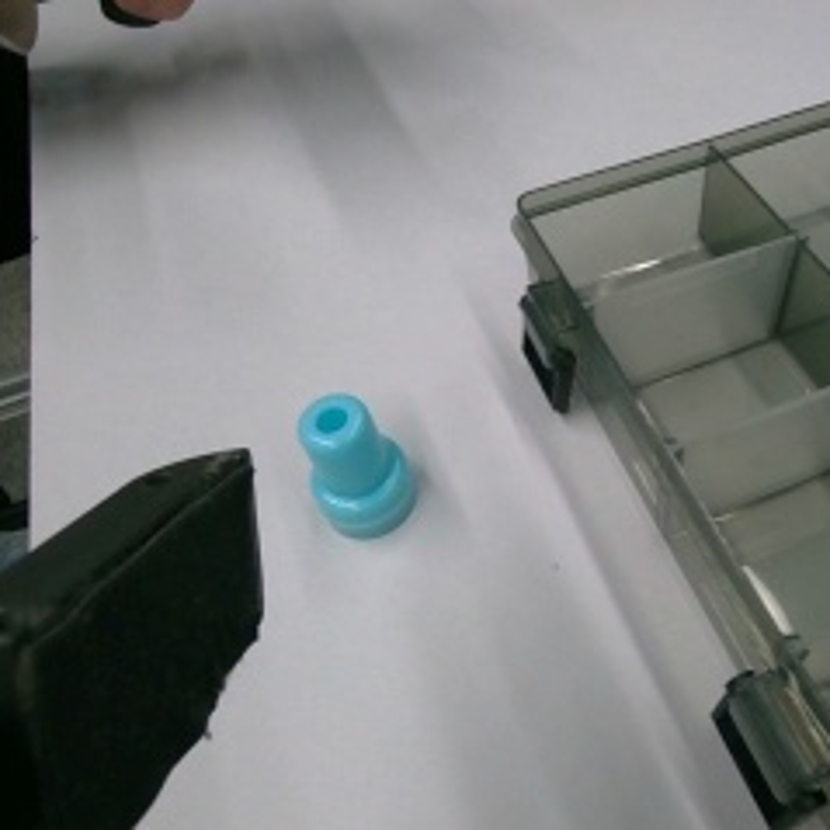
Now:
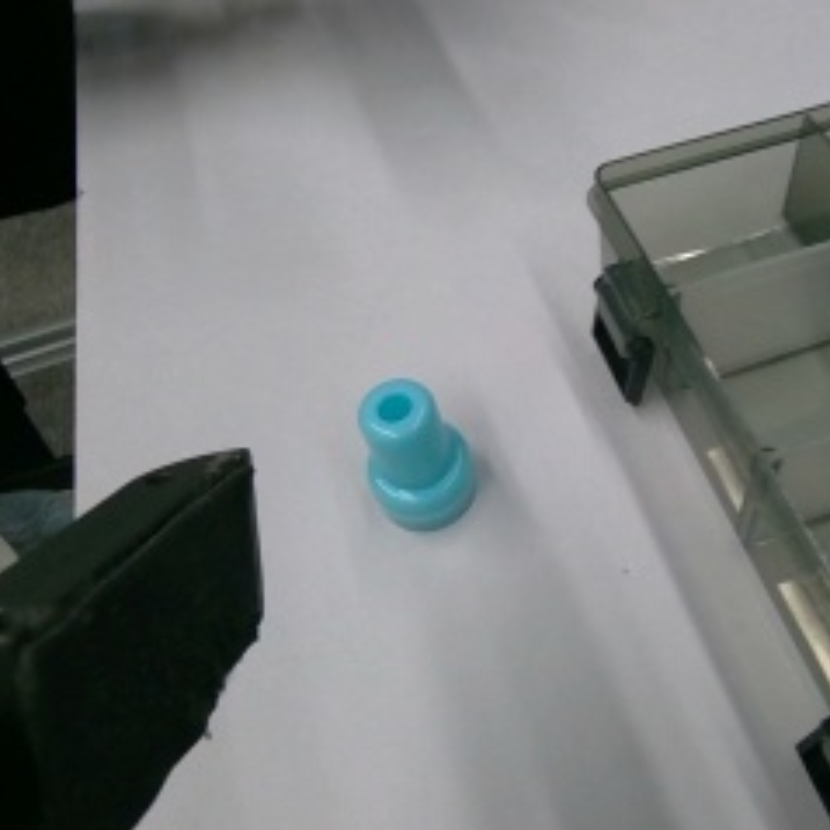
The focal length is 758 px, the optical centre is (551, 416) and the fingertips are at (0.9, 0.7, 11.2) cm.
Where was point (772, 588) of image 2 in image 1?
[689, 574]
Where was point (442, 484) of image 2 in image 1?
[381, 492]
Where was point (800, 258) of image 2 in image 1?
[704, 271]
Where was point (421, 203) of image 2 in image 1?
[363, 234]
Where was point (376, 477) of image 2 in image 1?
[319, 488]
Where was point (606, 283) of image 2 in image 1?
[529, 301]
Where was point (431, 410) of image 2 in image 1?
[366, 420]
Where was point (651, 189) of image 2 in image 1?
[568, 215]
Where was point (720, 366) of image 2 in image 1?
[638, 372]
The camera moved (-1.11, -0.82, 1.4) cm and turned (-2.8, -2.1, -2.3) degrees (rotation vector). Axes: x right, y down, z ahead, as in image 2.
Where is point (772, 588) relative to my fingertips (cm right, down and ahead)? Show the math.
Match in image 1: (689, 574)
Lens distortion: small
Without the rotation = (689, 574) rotated by (2.8, 2.1, 2.3) degrees = (711, 543)
Shift in x = 711 - 772 = -61 px
Pixels from centre = 711 - 551 = 160 px
Depth = (focal length · move right - pixels from centre · move ahead) / shift = (758 · (-1.11) - 160 · 1.4) / (-61) = (-841.38 - 224) / (-61) = -1065.38 / (-61) = 17.5 cm
Right of the camera = (x - centre x) · depth / focal length = (772 - 551) · 17.5 / 758 = 5.1 cm
Down from the camera = (y - centre y) · depth / focal length = (588 - 416) · 17.5 / 758 = 4.0 cm
Offset = (right, down, depth) - fingertips = (5.1, 4.0, 17.5) - (0.9, 0.7, 11.2) = (4.2, 3.3, 6.3) cm
Would the fingertips close on that exact spot? no
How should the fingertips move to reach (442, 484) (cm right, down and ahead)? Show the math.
Match in image 1: (381, 492)
Lens distortion: small
Without the rotation = (381, 492) rotated by (2.8, 2.1, 2.3) degrees = (408, 448)
Shift in y = 448 - 484 = -36 px
Pixels from centre = 448 - 416 = 32 px
Depth = (focal length · move down - pixels from centre · move ahead) / shift = (758 · (-0.82) - 32 · 1.4) / (-36) = (-621.56 - 44.8) / (-36) = -666.36 / (-36) = 18.5 cm
Right of the camera = (x - centre x) · depth / focal length = (442 - 551) · 18.5 / 758 = -2.7 cm
Down from the camera = (y - centre y) · depth / focal length = (484 - 416) · 18.5 / 758 = 1.7 cm
Offset = (right, down, depth) - fingertips = (-2.7, 1.7, 18.5) - (0.9, 0.7, 11.2) = (-3.6, 1.0, 7.3) cm
Would the fingertips close on that exact spot? no
